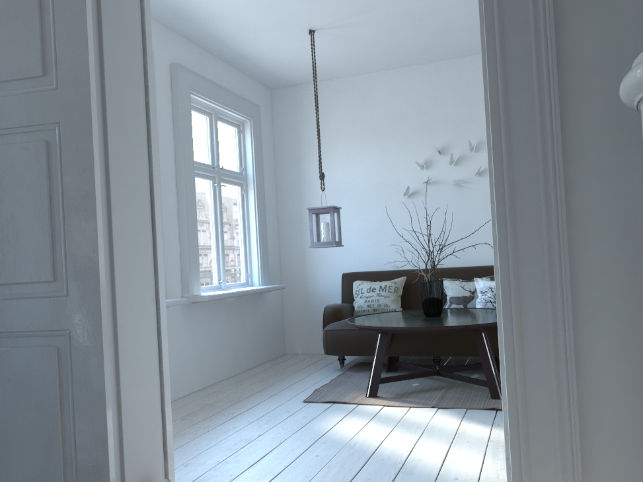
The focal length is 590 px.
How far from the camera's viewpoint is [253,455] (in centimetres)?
292

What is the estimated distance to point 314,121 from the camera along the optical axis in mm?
6087

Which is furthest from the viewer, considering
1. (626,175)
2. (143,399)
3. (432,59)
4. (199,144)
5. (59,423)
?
(432,59)

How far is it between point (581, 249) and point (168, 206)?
3359 mm

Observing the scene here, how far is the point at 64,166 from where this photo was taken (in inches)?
79.5

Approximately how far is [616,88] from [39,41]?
184 centimetres

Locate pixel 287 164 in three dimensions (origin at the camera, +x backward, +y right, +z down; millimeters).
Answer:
(-6183, -355, -809)

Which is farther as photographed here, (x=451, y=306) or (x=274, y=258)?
(x=274, y=258)

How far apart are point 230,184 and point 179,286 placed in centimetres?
133

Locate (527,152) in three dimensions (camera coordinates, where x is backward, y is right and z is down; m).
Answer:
(-1.56, 0.54, -0.23)

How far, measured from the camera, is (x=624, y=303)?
1.52 meters

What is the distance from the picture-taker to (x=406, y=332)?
382 cm

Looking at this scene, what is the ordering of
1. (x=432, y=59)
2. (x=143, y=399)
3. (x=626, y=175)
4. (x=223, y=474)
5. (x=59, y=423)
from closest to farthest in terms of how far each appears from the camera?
(x=626, y=175)
(x=59, y=423)
(x=143, y=399)
(x=223, y=474)
(x=432, y=59)

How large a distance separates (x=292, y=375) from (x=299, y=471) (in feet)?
7.55

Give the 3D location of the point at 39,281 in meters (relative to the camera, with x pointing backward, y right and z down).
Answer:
(-2.03, -0.98, 0.14)

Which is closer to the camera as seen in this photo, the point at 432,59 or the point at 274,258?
the point at 432,59

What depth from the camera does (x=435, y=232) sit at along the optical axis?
5643 mm

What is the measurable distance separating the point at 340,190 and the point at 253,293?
154 cm

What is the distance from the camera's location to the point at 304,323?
610 centimetres

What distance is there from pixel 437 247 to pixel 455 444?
2910mm

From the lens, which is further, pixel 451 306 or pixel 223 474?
pixel 451 306

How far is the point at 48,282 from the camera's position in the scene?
2030mm

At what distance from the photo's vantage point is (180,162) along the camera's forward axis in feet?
14.7
